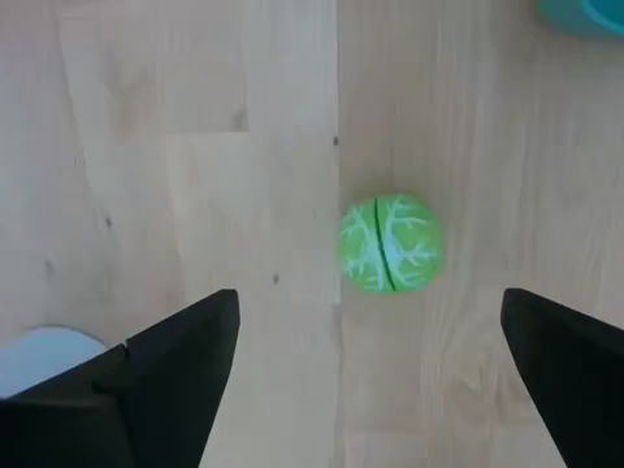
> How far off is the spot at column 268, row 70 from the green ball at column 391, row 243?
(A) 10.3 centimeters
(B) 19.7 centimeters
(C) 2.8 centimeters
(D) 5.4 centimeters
A
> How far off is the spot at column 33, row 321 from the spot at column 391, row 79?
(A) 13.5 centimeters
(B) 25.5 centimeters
B
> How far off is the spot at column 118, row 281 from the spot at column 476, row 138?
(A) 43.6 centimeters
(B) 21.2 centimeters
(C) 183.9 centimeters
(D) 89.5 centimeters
B
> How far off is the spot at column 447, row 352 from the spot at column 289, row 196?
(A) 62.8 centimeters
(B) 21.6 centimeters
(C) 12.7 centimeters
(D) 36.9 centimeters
C
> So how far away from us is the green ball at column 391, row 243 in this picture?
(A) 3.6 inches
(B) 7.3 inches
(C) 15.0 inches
B
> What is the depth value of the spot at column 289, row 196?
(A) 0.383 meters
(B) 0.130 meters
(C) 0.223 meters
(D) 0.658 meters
C
